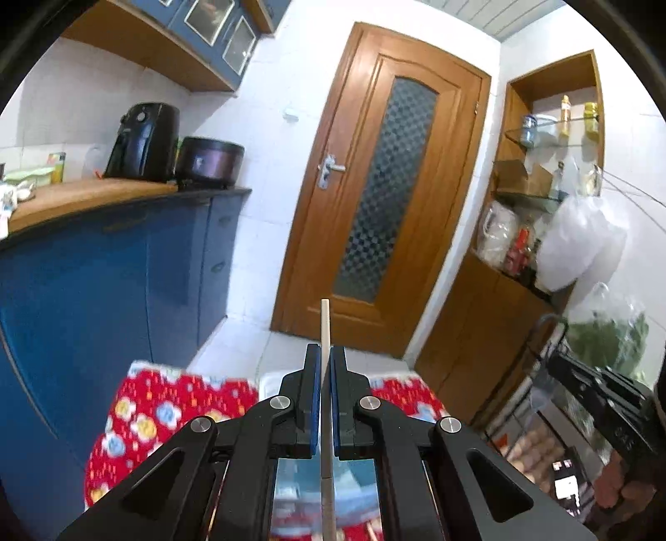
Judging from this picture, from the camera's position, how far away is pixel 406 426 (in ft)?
0.219

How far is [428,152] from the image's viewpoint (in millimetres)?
1151

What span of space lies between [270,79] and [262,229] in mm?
850

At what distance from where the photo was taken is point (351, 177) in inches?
47.44

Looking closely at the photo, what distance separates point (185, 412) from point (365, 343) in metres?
1.341

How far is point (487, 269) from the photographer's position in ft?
3.292

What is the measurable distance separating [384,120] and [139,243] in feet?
3.954

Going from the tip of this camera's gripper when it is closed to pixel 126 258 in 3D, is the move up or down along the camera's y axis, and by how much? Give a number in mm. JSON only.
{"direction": "up", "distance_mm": 99}

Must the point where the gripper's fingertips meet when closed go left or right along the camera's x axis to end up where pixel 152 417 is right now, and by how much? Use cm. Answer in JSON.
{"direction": "left", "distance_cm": 24.7}

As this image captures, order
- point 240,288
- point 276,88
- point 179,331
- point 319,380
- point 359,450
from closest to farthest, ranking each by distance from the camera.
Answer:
point 359,450, point 319,380, point 179,331, point 276,88, point 240,288

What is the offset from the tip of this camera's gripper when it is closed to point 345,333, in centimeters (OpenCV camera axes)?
(10.4, 25.2, 139.1)

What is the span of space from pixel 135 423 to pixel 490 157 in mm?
1686

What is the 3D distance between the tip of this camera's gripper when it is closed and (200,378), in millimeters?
324

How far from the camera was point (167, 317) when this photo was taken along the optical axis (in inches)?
29.93

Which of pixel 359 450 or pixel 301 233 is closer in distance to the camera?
pixel 359 450

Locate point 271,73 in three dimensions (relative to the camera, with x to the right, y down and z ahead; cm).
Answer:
(-30.0, -112.9, 99.9)

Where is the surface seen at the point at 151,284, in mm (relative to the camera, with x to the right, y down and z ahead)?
(-512, -1, 619)

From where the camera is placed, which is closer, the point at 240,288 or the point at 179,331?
the point at 179,331

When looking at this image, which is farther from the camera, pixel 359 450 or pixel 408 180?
pixel 408 180

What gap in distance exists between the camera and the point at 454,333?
1.145m

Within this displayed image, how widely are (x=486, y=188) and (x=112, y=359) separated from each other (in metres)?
1.690

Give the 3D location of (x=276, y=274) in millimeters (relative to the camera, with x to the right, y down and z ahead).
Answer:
(-286, -62, 1419)

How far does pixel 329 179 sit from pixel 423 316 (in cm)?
96.3

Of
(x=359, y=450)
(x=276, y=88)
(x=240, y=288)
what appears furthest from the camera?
(x=240, y=288)

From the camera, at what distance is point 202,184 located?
0.936 m

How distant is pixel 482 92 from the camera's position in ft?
3.204

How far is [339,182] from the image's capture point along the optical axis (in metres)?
1.212
